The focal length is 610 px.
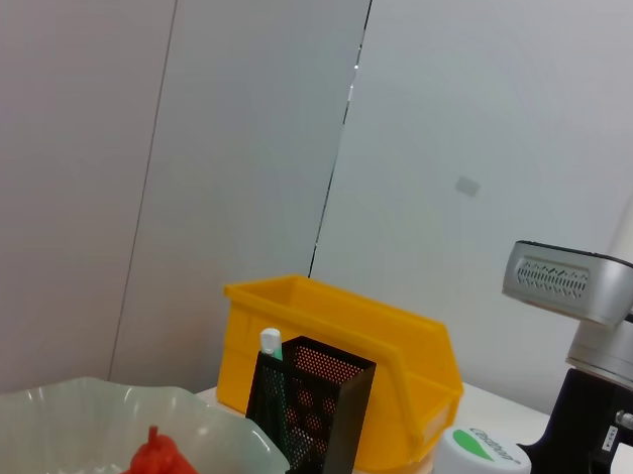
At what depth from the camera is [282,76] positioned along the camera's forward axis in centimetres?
72.3

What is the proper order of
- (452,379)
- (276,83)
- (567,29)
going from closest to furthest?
(452,379)
(276,83)
(567,29)

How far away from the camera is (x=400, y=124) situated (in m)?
0.879

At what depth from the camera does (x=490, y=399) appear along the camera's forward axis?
79.4cm

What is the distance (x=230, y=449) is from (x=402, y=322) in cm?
25.1

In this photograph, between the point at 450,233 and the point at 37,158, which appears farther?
the point at 450,233

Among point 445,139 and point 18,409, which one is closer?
point 18,409

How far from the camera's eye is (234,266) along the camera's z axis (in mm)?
734

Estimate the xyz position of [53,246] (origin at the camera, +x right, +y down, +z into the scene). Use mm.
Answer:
(-209, 8, 488)

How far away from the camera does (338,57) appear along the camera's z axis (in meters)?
0.840

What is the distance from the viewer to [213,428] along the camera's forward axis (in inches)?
18.21

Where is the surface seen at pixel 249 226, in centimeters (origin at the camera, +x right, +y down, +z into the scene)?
(-8.1, -1.3, 74.2)

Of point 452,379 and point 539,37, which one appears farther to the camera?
point 539,37

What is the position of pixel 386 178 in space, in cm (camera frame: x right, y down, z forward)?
(10.1, -8.6, 89.2)

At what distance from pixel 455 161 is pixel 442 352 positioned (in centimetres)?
32.8

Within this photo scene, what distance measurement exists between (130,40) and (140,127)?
73 millimetres

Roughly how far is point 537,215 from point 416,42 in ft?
0.950

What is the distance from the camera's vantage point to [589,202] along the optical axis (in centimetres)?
79.5

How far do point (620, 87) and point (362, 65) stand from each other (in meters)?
0.337

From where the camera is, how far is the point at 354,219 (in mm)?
913

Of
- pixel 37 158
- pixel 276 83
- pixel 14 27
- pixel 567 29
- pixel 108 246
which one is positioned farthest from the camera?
pixel 567 29

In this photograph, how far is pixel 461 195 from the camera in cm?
85.4

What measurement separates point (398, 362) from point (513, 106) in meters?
0.462
